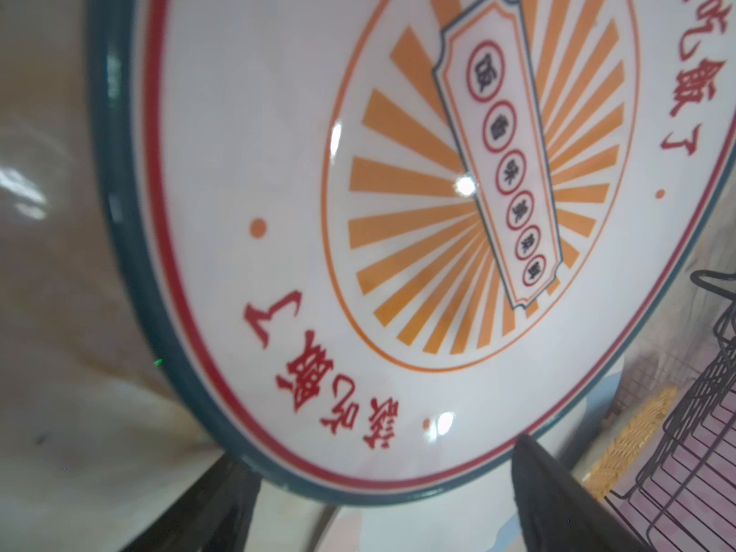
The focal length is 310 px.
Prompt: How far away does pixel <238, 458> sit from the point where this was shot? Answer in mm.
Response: 76 millimeters

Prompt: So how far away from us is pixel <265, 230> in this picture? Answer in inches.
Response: 2.6 inches

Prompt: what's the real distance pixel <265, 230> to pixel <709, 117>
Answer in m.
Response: 0.165 meters

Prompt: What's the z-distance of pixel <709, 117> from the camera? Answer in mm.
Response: 111 millimeters

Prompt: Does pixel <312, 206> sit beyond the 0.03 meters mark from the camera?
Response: yes

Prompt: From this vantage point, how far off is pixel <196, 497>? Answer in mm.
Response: 71 millimeters

